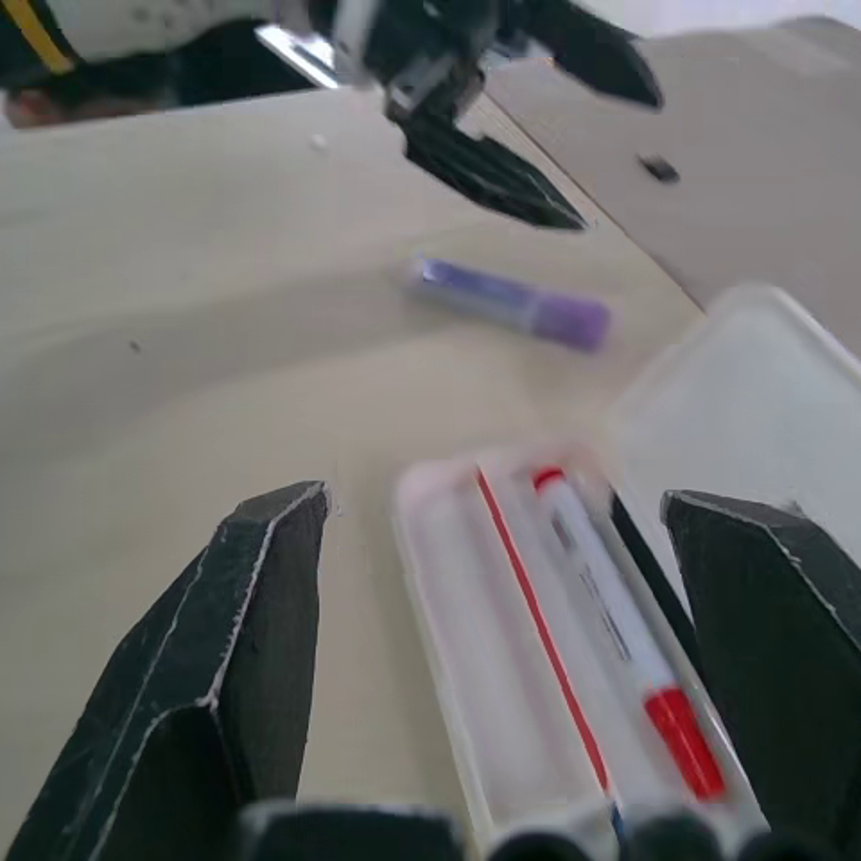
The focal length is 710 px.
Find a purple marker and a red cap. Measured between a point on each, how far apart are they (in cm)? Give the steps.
Purple marker: at (562, 318), depth ≈ 35.2 cm
Red cap: at (669, 709), depth ≈ 22.3 cm
Gap across the image ≈ 14.4 cm
Depth gap = 35.2 - 22.3 = 12.9 cm
Straight-line distance = √(gap across the image² + depth gap²) = √(14.4² + 12.9²) = 19.3 cm
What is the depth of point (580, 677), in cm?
23.6
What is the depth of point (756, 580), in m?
0.08
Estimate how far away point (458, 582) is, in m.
0.26
